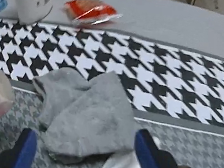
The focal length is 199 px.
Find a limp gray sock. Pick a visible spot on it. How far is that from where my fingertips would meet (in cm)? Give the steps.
Where the fingertips would meet: at (86, 135), depth: about 12.9 cm
Limp gray sock: at (85, 116), depth: about 16.7 cm
Ahead = object depth - fingertip depth = 16.7 - 12.9 = 3.8 cm
Right of the fingertips: about -0.1 cm
Down from the fingertips: about -0.6 cm
Distance = sqrt(ahead^2 + right^2 + down^2) = sqrt(3.8^2 + (-0.1)^2 + (-0.6)^2) = 3.8 cm
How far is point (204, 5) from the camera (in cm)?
139.1
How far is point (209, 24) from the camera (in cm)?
30.4
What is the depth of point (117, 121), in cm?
15.9
